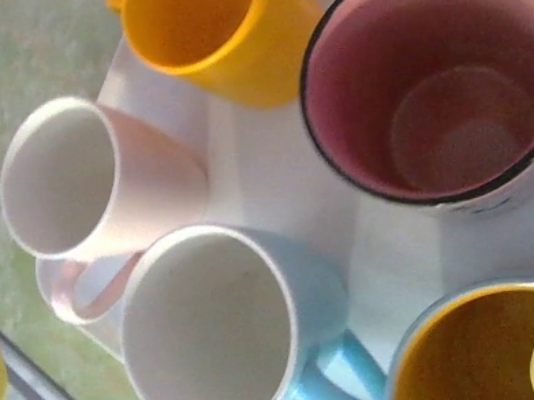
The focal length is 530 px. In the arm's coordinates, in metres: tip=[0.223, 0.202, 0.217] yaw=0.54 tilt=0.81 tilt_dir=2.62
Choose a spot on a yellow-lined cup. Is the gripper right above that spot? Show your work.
Yellow-lined cup: at (459, 376)
Going straight down, the gripper lands at: (453, 300)
Offset right in the image ≈ 0.001 m
Offset up in the image ≈ -0.033 m
Image right, in the arm's axes = (cos(yaw), sin(yaw)) = (cos(0.54), sin(0.54)) = (0.858, 0.514)
Image up, in the arm's axes = (-sin(yaw), cos(yaw)) = (-0.514, 0.858)
Move = offset right × image right + offset up × image up = 0.001 × (0.858, 0.514) + (-0.033) × (-0.514, 0.858) = (0.018, -0.028) m
Goal = tip + move = (0.223, 0.202) + (0.018, -0.028) = (0.241, 0.174) m
Length of the move = √(0.018² + (-0.028)²) = 0.033 m
Lined up (within 0.02 m)? 0.033 ≥ 0.02, so no
